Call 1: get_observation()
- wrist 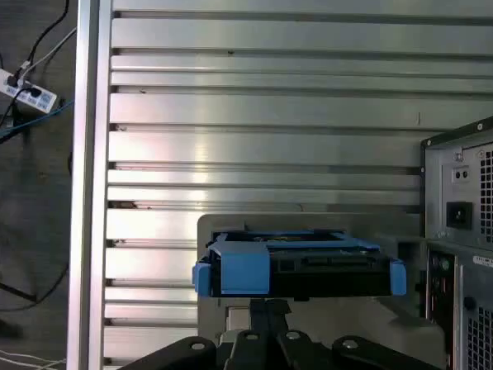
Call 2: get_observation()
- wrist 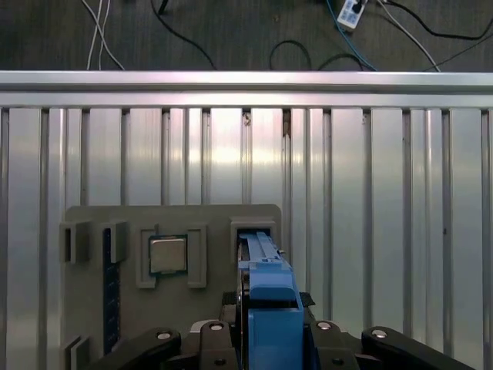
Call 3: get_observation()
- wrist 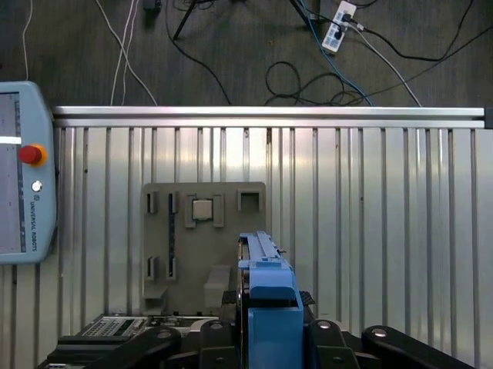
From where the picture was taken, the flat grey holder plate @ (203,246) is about 52 cm away.
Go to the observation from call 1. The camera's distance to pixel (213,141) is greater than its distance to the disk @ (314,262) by 16 cm.
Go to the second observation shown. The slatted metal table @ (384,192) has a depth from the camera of 30 cm.
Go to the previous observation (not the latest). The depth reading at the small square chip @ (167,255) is 28 cm.
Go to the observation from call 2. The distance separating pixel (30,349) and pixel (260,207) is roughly 26 cm.
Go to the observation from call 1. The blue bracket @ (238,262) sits 17 cm from the camera.
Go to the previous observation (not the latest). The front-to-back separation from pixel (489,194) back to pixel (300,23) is 85 cm.
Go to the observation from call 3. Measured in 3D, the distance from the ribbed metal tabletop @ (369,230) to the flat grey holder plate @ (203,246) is 29 cm.
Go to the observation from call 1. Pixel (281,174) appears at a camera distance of 34 cm.
